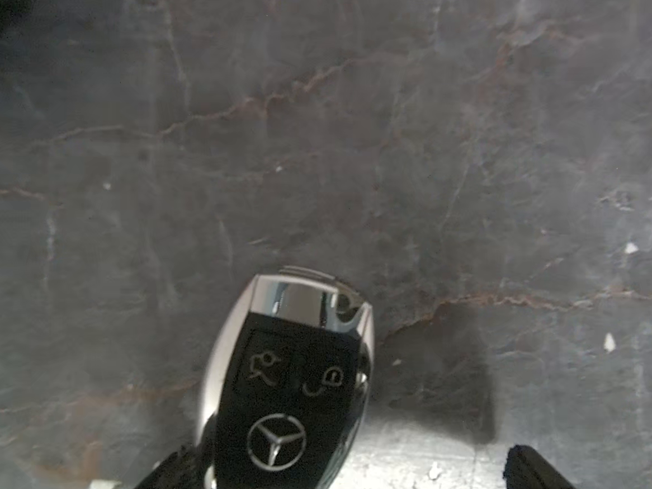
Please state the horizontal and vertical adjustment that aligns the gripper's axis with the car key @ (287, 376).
Left by 0.013 m, then up by 0.035 m
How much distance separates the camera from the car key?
0.076 m
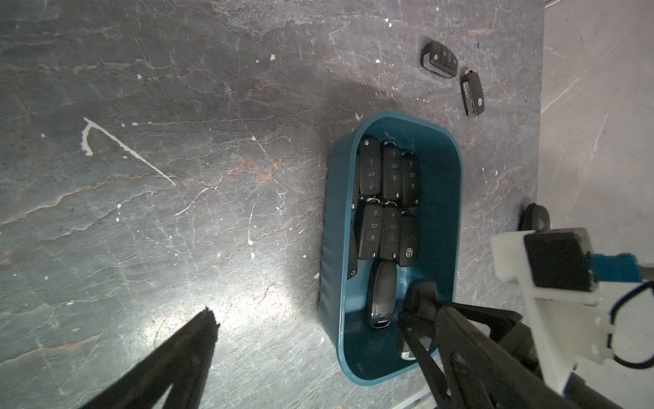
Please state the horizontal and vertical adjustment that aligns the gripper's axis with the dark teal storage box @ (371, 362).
Right by 0.048 m, then down by 0.168 m
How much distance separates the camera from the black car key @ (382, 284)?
0.284 m
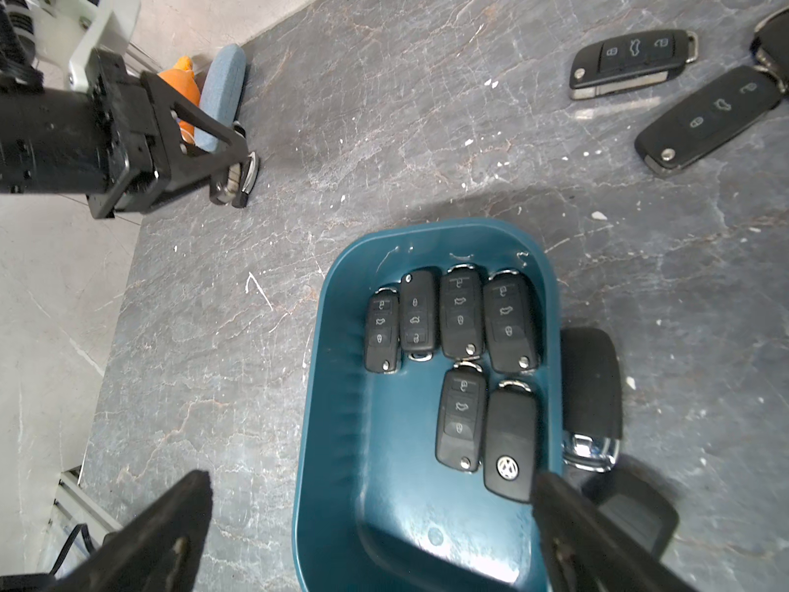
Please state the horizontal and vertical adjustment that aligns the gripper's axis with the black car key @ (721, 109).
Right by 0.202 m, then up by 0.092 m
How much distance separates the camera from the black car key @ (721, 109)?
0.196 m
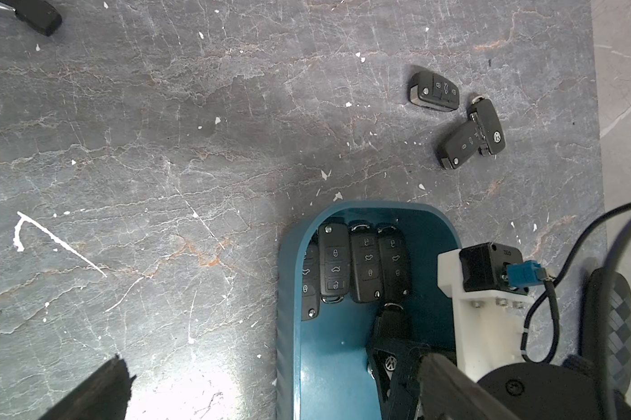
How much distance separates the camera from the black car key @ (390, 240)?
0.296 m
